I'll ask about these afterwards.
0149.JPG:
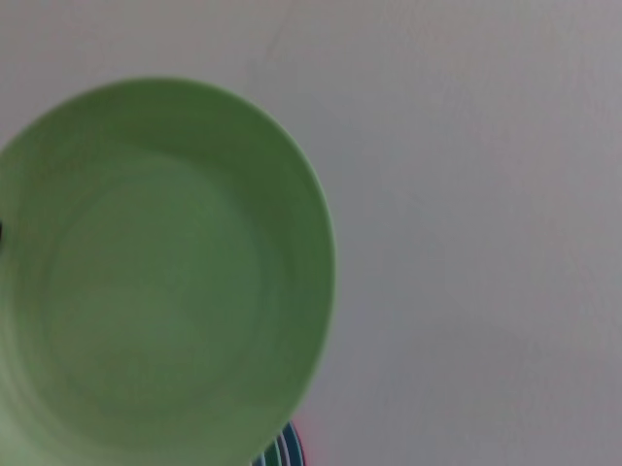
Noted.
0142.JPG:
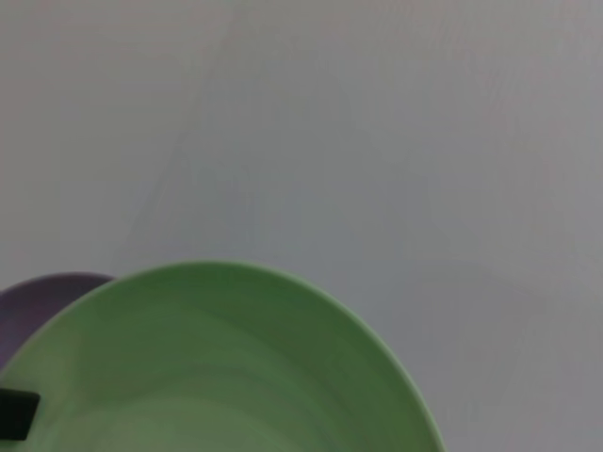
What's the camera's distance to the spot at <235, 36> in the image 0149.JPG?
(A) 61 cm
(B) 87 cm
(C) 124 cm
A
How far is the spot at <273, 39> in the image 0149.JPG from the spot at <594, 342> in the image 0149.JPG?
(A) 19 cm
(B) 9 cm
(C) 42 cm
C
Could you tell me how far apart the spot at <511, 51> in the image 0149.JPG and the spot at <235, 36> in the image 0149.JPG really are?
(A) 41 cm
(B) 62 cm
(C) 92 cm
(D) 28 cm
D
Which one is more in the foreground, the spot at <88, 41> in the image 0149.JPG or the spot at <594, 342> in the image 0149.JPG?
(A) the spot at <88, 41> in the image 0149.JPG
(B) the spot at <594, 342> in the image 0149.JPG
B
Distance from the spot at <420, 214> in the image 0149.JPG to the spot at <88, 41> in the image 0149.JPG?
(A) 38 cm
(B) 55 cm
A
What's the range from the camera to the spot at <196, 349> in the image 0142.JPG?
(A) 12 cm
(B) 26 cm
B
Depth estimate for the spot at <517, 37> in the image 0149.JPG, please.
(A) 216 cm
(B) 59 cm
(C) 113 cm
B
